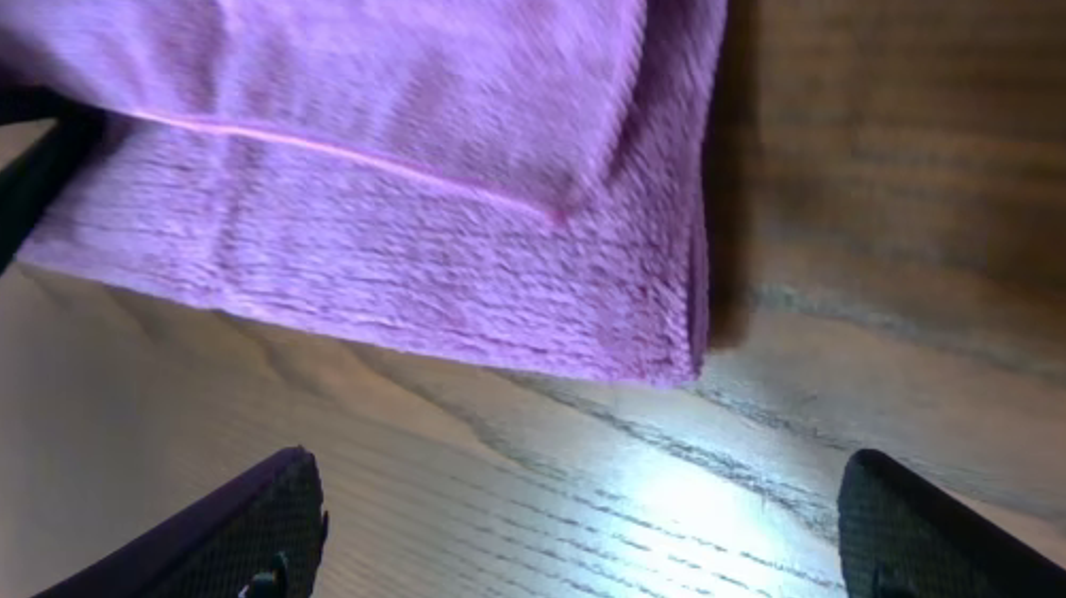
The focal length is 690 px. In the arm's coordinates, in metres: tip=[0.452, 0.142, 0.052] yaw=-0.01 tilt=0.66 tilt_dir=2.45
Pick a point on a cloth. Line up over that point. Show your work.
Cloth: pixel (401, 75)
Going straight down, the gripper lands at: (724, 404)
Gap right in the picture ~ -0.083 m
Gap up in the picture ~ 0.077 m
Picture right, in the arm's axes = (cos(yaw), sin(yaw)) = (cos(-0.01), sin(-0.01)) = (1.000, -0.010)
Picture up, in the arm's axes = (-sin(yaw), cos(yaw)) = (0.010, 1.000)
Move = gap right * picture right + gap up * picture up = -0.083 * (1.000, -0.010) + 0.077 * (0.010, 1.000) = (-0.082, 0.078) m
Goal = tip + move = (0.452, 0.142) + (-0.082, 0.078) = (0.370, 0.220) m
Length of the move = sqrt((-0.082)**2 + 0.078**2) = 0.113 m
Lined up to begin with (within 0.02 m)? 0.113 >= 0.02, so no
